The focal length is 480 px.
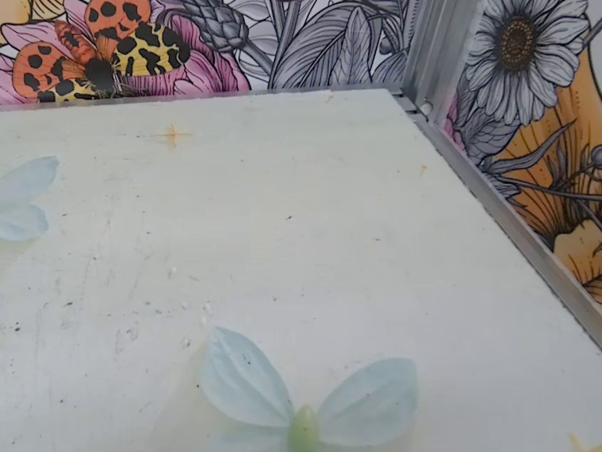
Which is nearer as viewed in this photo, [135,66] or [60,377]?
[60,377]

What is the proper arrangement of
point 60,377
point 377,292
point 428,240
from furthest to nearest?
point 428,240, point 377,292, point 60,377

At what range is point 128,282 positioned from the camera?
25.5cm

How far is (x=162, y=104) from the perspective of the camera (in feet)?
1.282

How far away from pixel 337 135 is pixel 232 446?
9.84 inches

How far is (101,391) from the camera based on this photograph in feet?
0.684

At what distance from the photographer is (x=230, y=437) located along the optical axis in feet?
0.671

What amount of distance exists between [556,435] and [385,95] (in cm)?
29.7

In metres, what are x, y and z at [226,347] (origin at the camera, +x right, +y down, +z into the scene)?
(-0.039, 0.058, 0.237)

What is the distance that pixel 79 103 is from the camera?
413 mm

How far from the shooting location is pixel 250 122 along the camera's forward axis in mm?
388

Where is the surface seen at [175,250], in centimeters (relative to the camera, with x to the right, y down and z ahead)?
(-7.7, 1.4, 27.8)

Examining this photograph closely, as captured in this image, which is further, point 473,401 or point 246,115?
point 246,115

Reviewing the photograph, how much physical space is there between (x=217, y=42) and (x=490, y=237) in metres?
0.274

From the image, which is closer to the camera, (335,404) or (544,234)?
(335,404)

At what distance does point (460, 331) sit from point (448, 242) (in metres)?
0.066

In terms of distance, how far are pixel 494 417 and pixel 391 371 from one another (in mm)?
48

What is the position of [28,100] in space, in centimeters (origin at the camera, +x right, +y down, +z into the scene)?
(-24.8, -10.6, 40.2)

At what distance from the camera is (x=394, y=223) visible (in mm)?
322

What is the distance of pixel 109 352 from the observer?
0.732 feet

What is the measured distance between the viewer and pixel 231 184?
0.330 metres

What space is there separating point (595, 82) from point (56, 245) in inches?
14.40

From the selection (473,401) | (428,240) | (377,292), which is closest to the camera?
(473,401)
